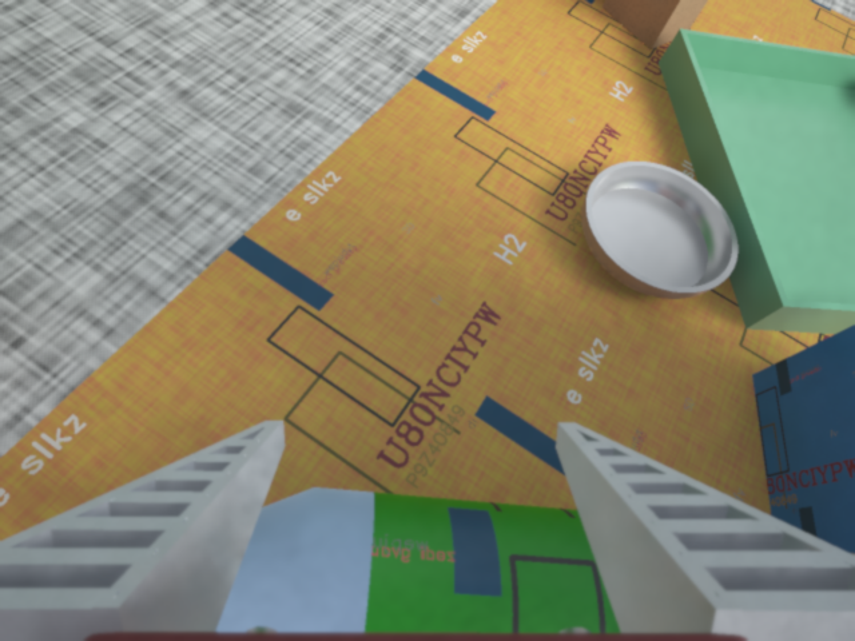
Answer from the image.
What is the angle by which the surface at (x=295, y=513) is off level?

Approx. 51 degrees

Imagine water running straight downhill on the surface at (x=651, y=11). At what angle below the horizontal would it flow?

Approx. 90 degrees

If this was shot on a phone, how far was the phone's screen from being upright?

Approx. 62 degrees

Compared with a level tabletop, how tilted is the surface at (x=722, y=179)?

Approx. 90 degrees

